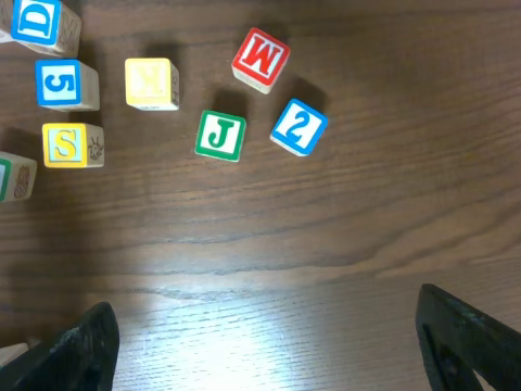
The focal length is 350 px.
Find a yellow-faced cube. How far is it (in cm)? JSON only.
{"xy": [151, 72], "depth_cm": 23.4}
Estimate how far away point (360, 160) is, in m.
0.27
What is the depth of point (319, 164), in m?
0.27
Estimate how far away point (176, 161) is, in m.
0.27
